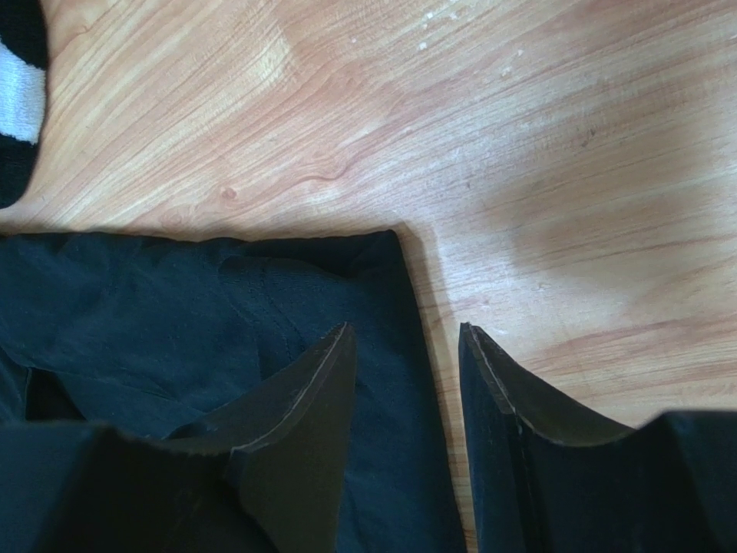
1. The point at (236, 151): less than 500 mm from camera?
(a) No (b) Yes
(b)
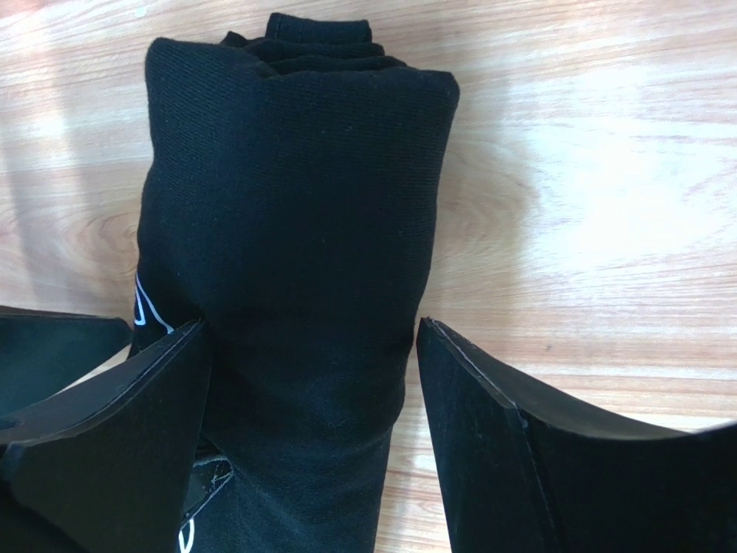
2. The point at (175, 120): less than 100 mm from camera?
(a) No (b) Yes
(a)
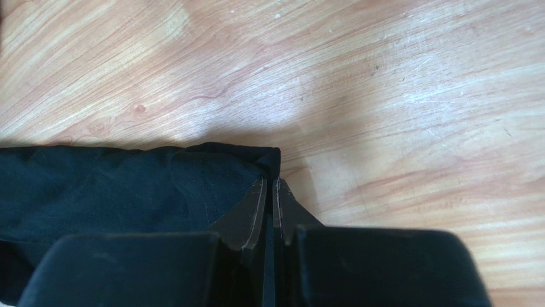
3. The point at (329, 70): less than 70 mm from camera?
(a) Yes (b) No
(b)
